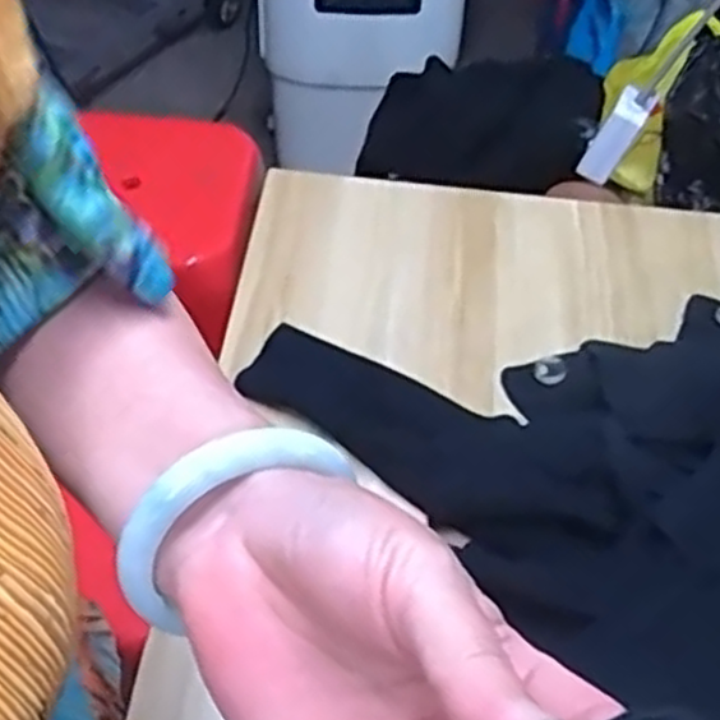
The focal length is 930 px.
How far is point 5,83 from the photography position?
0.248m

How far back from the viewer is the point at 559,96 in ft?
4.225

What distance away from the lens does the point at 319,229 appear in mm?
903

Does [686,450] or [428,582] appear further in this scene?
[686,450]

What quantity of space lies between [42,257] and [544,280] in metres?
0.605

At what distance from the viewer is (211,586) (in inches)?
8.59

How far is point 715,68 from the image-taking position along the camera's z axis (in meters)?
0.907

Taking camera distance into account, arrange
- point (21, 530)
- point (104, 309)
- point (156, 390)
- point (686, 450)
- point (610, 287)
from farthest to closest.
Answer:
1. point (610, 287)
2. point (686, 450)
3. point (104, 309)
4. point (156, 390)
5. point (21, 530)

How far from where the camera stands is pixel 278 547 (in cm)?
21.1

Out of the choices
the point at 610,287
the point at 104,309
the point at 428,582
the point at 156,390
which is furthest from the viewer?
the point at 610,287

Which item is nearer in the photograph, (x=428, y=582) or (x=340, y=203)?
(x=428, y=582)

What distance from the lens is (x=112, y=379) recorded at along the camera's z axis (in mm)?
290

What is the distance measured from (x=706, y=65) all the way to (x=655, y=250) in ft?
0.583

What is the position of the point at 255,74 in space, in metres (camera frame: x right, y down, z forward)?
(-0.246, -0.660, 2.231)

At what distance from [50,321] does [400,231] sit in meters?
0.600

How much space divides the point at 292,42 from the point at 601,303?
1067 mm

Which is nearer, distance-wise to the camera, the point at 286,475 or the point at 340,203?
the point at 286,475

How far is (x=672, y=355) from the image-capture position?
2.356 feet

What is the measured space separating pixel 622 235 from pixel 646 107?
0.148m

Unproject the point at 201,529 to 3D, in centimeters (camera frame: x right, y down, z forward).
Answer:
(-4.0, 4.3, 23.1)

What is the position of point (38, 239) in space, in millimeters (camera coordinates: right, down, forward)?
(-105, -39, 303)

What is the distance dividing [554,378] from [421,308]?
14.2 cm

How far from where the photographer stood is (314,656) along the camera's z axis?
0.213m
